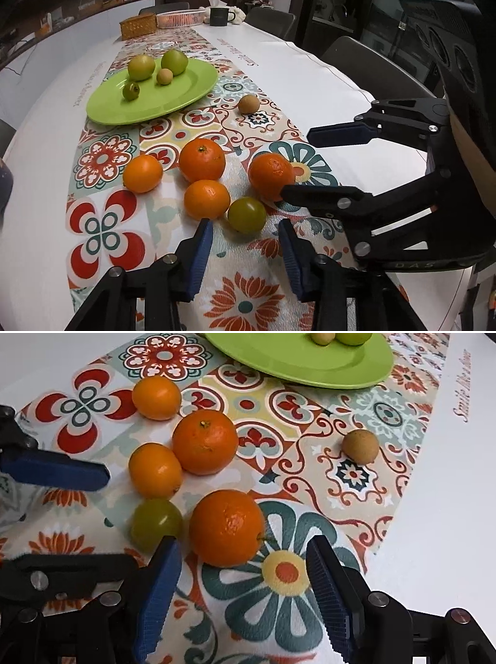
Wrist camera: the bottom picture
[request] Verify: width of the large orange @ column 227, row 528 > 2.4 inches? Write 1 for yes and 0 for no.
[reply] 0
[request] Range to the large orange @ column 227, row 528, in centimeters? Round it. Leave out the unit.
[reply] 14
